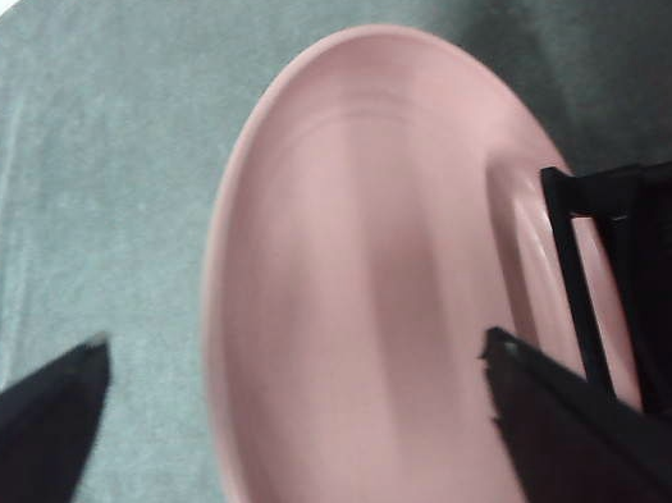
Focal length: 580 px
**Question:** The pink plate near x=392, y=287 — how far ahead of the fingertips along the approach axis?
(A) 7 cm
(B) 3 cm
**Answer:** (A) 7 cm

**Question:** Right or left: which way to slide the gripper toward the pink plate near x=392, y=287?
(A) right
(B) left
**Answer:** (A) right

